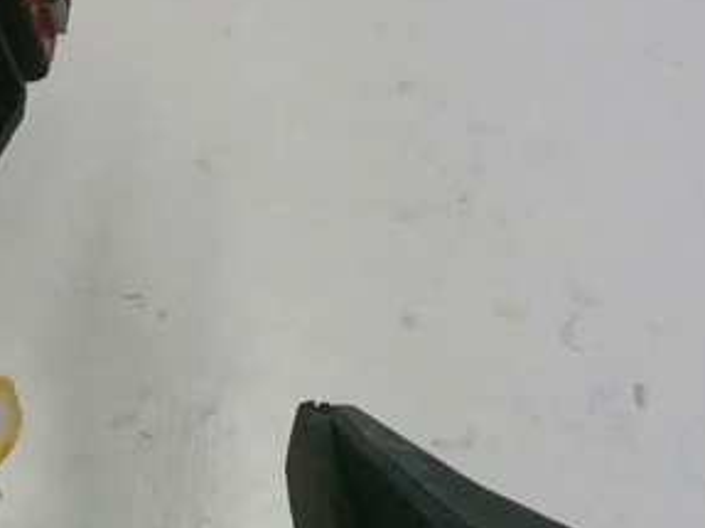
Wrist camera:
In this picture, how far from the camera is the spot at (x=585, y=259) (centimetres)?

around 56.8 cm

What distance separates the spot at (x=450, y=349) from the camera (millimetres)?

around 526 mm

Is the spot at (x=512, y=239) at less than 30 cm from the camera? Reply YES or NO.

NO

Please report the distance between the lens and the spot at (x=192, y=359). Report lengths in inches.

around 19.3 in

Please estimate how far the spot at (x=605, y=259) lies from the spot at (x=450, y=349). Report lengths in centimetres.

around 9.8 cm

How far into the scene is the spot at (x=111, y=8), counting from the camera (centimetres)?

around 57.6 cm

